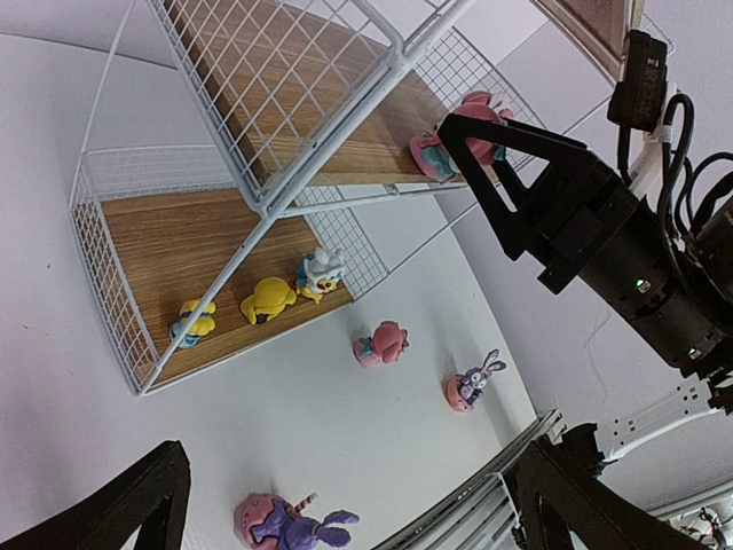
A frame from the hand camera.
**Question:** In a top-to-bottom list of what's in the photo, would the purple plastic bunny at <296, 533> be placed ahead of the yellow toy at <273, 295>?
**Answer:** no

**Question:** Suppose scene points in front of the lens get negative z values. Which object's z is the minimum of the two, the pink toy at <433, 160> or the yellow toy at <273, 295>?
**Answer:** the yellow toy

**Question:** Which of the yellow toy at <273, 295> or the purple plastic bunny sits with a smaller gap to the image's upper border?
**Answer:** the yellow toy

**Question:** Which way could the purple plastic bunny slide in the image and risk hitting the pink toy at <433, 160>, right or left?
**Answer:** right

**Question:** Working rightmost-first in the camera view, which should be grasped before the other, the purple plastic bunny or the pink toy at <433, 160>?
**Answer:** the pink toy

